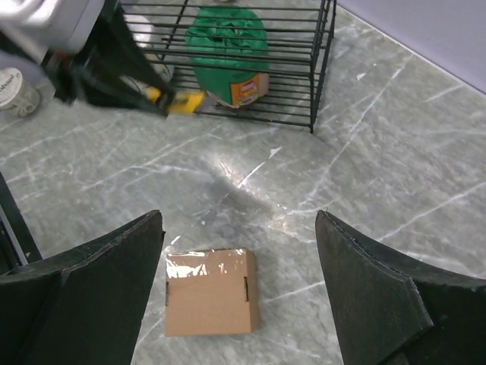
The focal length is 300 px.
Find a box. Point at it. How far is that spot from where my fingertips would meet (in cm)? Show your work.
Where the fingertips would meet: at (237, 217), depth ≈ 14.9 cm
Box: at (211, 287), depth ≈ 37.7 cm
Forward = object depth - fingertip depth = 37.7 - 14.9 = 22.8 cm
Right of the fingertips ≈ -4.2 cm
Down from the fingertips ≈ 11.6 cm
Straight-line distance = √(forward² + right² + down²) = √(22.8² + (-4.2)² + 11.6²) = 25.9 cm
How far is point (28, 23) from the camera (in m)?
0.180
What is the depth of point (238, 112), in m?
0.525
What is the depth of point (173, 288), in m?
0.386
